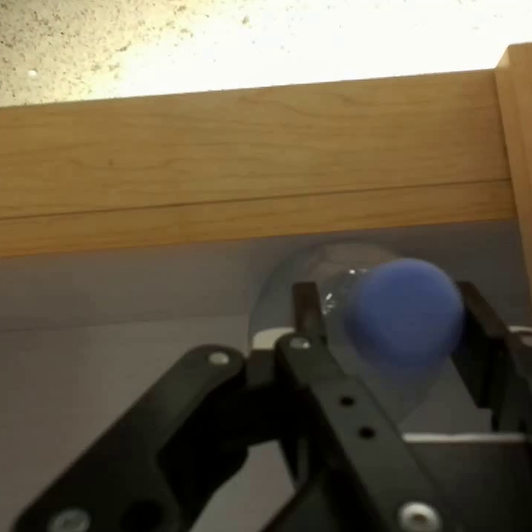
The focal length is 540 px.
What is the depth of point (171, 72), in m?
0.545
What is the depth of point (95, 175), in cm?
22.6
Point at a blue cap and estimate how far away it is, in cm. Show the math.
Pixel: (405, 312)
Edge pixels: (396, 366), (412, 258)
Span in the image = sqrt((412 - 396)^2 + (366 - 258)^2) = 109 px
Actual span: about 3.1 cm
Depth = focal length * actual span / span in the image = 540 * 3.1 / 109 = 15.4 cm
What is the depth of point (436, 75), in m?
0.227
